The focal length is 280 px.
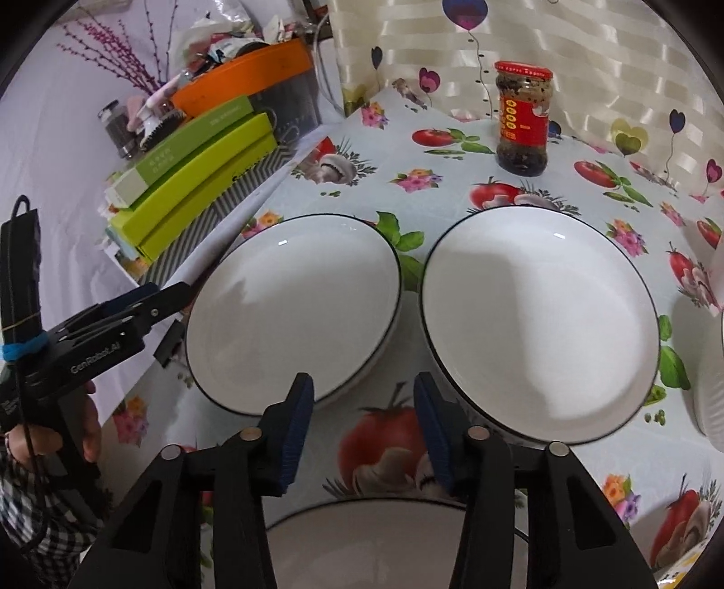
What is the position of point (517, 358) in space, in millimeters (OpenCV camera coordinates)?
(99, 32, 155)

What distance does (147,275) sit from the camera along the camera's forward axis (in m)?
0.280

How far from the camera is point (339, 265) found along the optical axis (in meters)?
0.224

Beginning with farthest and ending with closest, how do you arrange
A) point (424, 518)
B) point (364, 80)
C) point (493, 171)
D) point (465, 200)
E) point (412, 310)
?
1. point (364, 80)
2. point (493, 171)
3. point (465, 200)
4. point (412, 310)
5. point (424, 518)

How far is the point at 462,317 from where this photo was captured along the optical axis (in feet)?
0.564

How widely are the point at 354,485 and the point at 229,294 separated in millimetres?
189

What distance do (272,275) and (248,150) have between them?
0.250 metres

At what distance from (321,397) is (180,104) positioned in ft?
2.021

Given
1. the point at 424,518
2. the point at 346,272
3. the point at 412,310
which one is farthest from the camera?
the point at 346,272

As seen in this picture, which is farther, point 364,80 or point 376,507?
point 364,80

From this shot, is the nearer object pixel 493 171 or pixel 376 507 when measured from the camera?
pixel 376 507

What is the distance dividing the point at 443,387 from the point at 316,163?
0.989 ft

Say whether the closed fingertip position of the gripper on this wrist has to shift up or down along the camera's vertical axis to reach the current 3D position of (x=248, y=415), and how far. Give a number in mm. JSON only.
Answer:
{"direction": "down", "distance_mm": 25}

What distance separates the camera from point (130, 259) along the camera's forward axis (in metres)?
0.373

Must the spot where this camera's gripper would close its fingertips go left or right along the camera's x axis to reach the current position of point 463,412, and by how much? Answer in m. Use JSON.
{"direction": "right", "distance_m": 0.033}

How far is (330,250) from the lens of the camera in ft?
0.749

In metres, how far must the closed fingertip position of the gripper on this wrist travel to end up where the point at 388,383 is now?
0.045

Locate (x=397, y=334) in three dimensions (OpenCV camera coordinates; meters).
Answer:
(0.025, 0.018, 0.187)

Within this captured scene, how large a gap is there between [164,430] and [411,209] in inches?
12.34

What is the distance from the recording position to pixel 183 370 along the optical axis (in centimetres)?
21.6

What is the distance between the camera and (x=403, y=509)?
0.100m

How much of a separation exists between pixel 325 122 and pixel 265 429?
2.066 feet

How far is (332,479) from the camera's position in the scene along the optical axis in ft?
0.468

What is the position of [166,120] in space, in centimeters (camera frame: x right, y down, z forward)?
(-39.9, -38.4, 36.5)

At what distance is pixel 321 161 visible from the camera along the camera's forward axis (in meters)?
0.322

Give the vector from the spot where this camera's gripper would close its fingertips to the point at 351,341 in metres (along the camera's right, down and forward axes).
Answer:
(-0.008, -0.013, 0.063)

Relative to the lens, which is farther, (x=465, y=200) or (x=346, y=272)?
(x=465, y=200)
